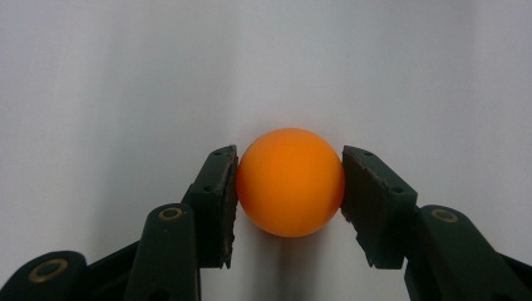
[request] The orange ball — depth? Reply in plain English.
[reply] It's 76 mm away.
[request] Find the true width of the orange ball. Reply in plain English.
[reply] I'd say 33 mm.
